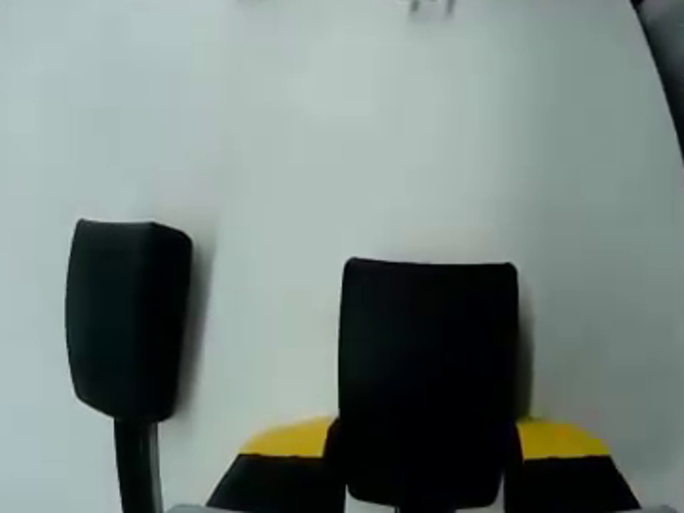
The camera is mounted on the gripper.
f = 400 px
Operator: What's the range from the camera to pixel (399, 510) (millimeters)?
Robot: Roughly 108 millimeters
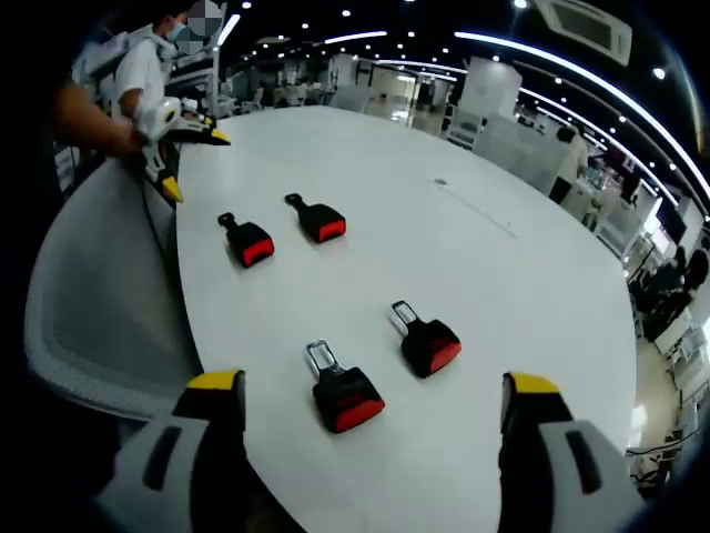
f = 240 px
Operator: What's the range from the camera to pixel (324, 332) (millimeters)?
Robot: Roughly 233 millimeters
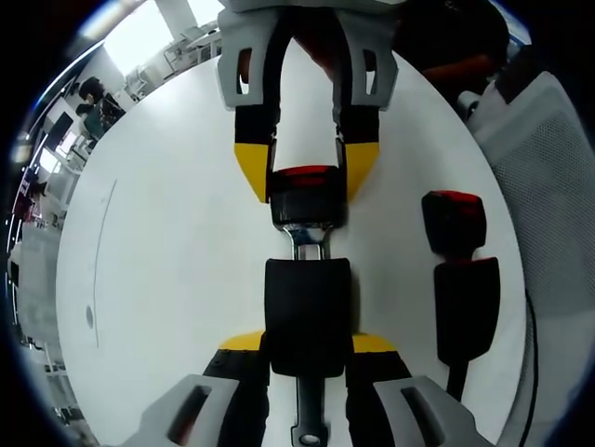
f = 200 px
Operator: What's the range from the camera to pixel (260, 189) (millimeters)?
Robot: Roughly 123 millimeters
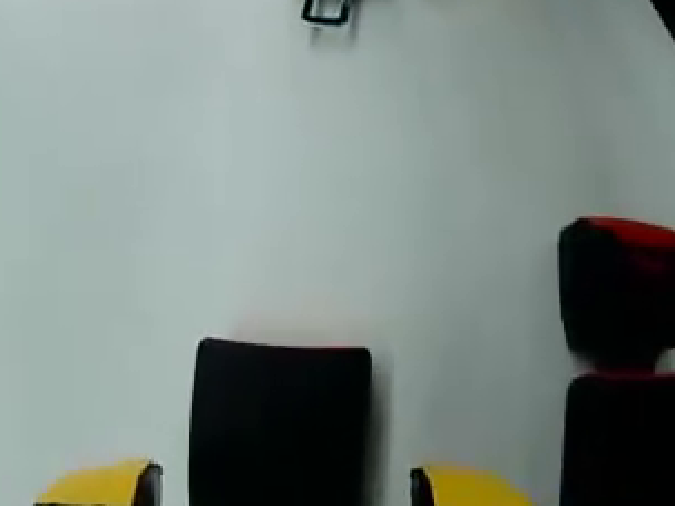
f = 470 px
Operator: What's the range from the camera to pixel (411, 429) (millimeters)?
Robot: Roughly 146 millimeters
